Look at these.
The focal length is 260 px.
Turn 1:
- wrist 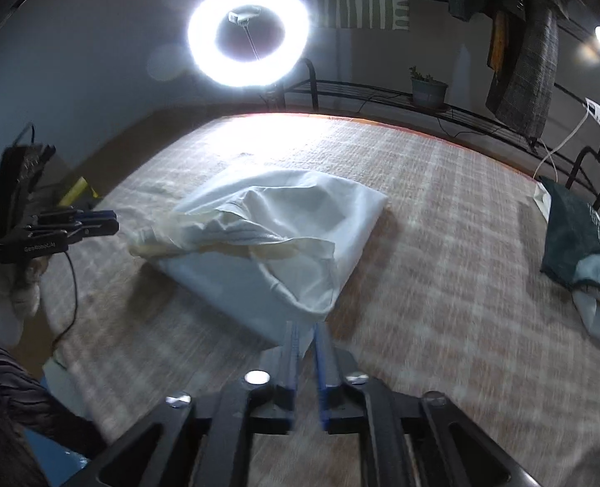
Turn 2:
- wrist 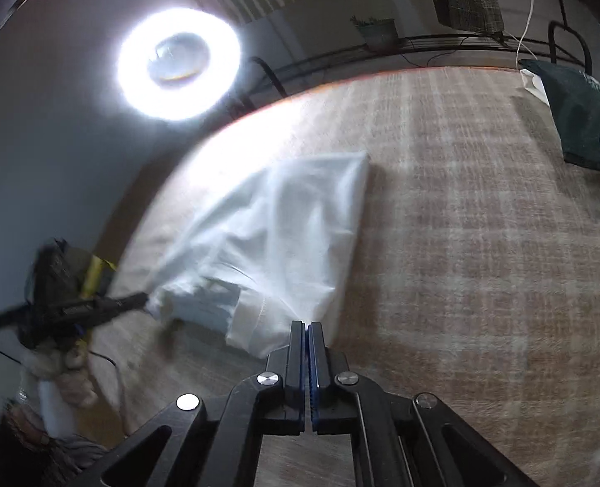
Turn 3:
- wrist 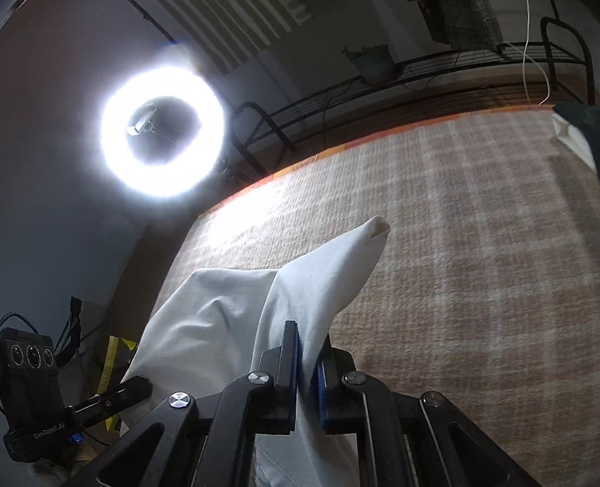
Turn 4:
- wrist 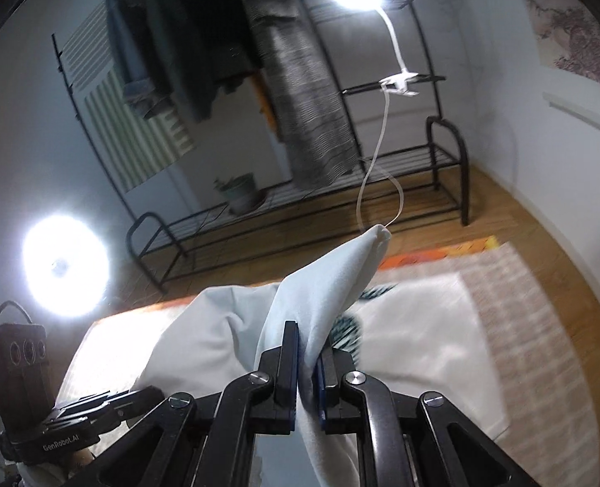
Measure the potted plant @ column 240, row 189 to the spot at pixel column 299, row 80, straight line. roughly 50.4cm
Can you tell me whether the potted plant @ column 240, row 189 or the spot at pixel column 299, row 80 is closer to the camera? the spot at pixel column 299, row 80
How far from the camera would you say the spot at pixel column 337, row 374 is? roughly 7.5cm
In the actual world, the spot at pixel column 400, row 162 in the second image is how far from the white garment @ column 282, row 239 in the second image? roughly 13.7cm
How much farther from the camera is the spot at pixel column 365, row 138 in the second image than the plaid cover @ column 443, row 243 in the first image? 3.9cm
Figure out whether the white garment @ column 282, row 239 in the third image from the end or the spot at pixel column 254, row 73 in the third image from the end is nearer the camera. the white garment @ column 282, row 239 in the third image from the end
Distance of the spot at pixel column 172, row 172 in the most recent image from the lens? roughly 137.3cm
